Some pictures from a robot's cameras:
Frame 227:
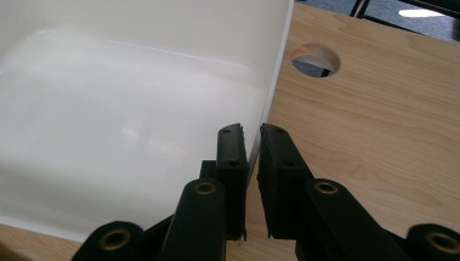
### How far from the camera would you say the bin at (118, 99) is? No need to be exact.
9 inches

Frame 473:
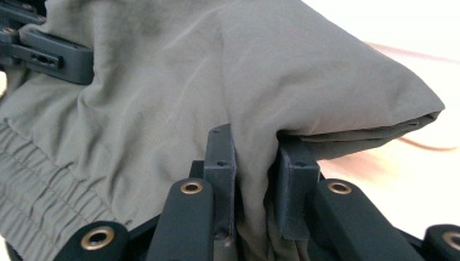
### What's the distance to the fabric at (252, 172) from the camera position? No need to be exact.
3 inches

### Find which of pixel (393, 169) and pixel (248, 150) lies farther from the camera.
pixel (393, 169)

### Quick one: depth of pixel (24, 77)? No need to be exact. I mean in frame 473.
7 inches

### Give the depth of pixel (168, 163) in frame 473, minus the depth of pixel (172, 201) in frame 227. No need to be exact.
-2 inches

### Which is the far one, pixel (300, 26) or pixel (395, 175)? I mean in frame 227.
pixel (300, 26)

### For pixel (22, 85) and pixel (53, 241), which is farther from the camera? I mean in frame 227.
pixel (22, 85)

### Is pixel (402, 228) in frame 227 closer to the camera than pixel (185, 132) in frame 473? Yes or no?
no

